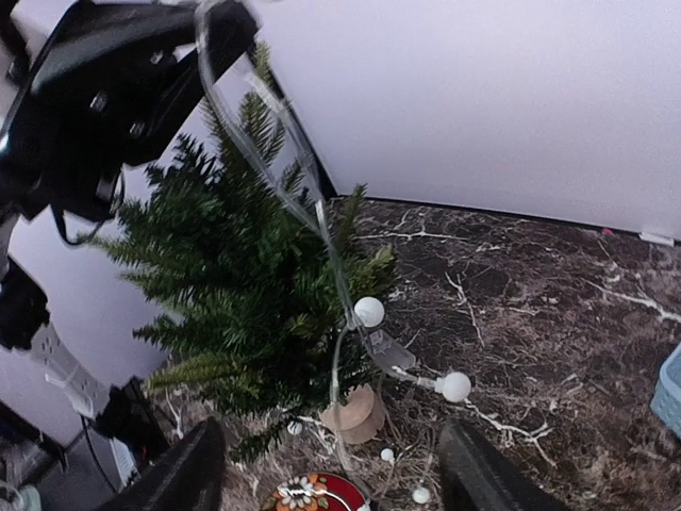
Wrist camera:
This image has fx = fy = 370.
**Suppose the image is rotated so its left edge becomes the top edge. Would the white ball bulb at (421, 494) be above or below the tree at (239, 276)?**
below

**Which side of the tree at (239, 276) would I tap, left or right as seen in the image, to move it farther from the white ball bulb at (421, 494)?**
right

